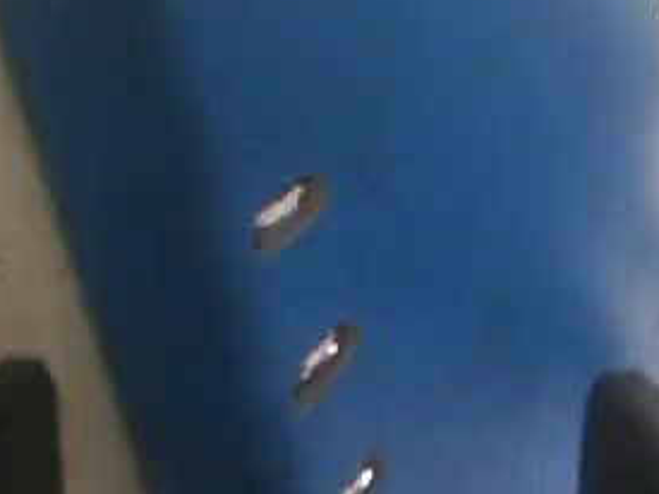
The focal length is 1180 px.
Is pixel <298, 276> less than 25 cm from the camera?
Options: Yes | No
Yes

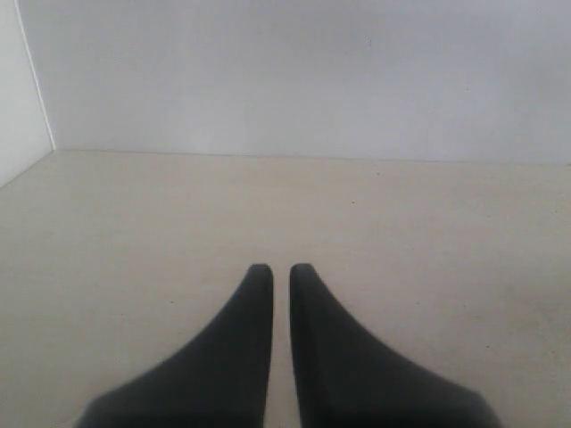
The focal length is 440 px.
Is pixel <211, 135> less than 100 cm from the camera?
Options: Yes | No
Yes

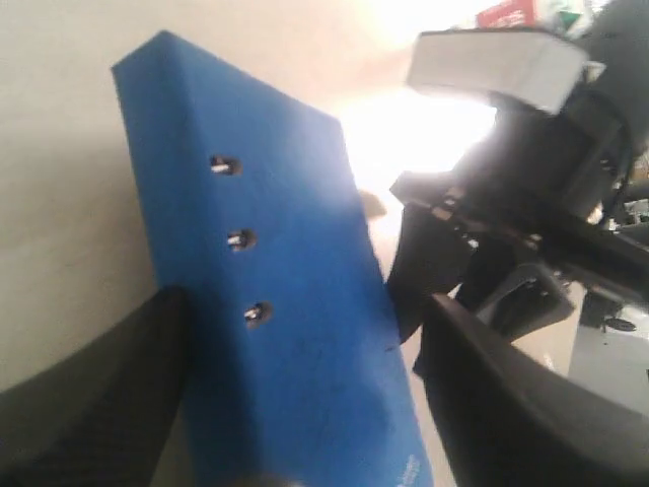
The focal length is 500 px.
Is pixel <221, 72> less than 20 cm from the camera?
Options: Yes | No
Yes

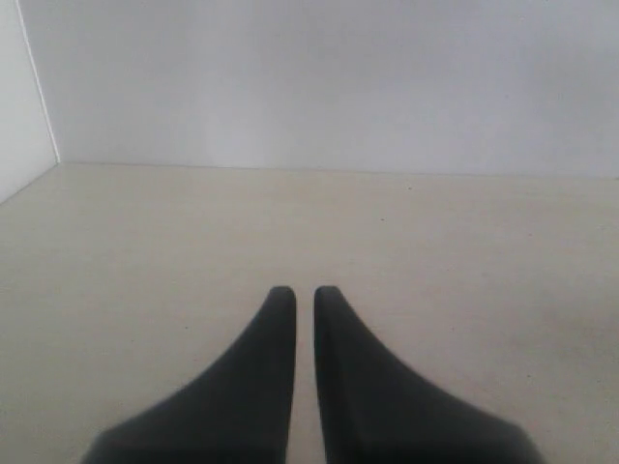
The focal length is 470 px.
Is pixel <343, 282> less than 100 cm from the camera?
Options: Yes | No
Yes

